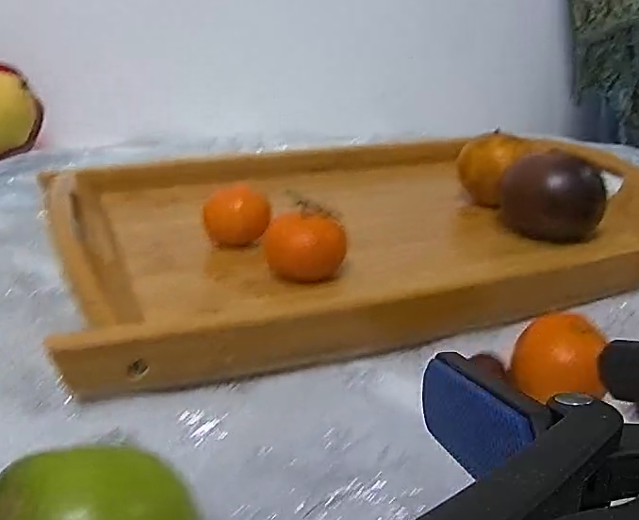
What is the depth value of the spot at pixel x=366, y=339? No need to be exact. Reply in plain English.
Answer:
The spot at pixel x=366, y=339 has a depth from the camera of 29 centimetres.
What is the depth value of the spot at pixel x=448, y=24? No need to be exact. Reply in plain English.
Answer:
The spot at pixel x=448, y=24 has a depth from the camera of 86 centimetres.
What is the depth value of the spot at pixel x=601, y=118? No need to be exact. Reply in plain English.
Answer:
The spot at pixel x=601, y=118 has a depth from the camera of 92 centimetres.
